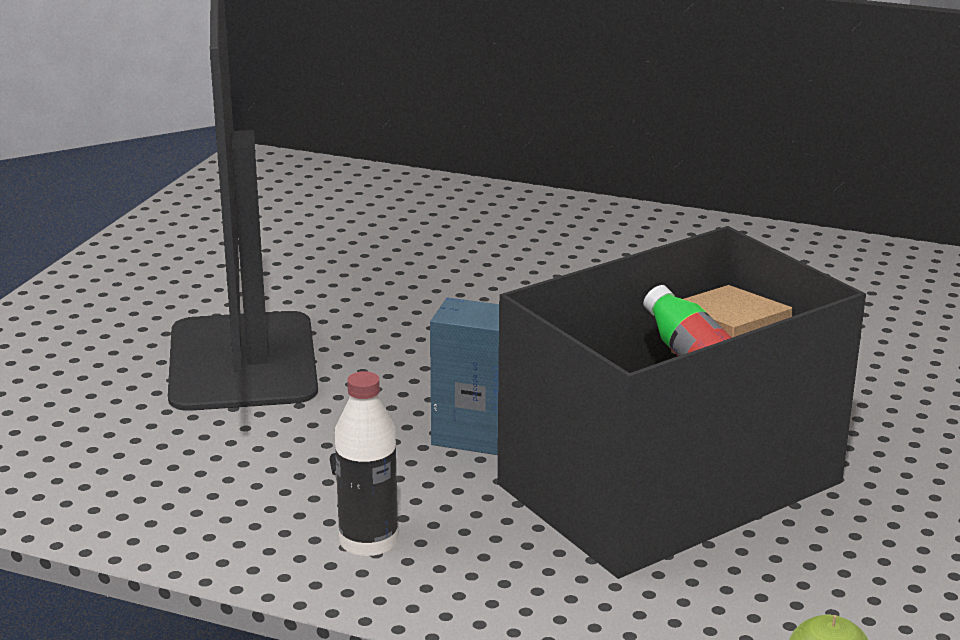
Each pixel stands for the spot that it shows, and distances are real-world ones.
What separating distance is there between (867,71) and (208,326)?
3.081 feet

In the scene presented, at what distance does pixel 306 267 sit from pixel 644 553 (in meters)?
0.78

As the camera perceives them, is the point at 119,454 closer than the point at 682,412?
No

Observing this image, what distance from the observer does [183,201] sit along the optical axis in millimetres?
2331

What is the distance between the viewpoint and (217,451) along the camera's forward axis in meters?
1.72

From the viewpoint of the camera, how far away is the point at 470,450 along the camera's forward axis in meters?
1.72

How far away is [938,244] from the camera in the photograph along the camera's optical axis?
2.21m

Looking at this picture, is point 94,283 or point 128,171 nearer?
point 94,283

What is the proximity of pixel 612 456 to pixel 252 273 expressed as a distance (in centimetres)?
54.6

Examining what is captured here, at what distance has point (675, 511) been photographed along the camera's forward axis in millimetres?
1524

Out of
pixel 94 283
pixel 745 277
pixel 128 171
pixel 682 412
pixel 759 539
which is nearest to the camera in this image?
pixel 682 412

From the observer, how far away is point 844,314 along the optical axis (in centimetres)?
155.8

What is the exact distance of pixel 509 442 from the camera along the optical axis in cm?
161.7

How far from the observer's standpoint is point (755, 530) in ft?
5.21

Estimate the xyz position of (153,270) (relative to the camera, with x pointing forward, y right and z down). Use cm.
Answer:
(212.0, -43.4, -6.6)

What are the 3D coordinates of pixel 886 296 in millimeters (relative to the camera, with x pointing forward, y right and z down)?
(2060, 525, -30)

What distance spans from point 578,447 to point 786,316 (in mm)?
276
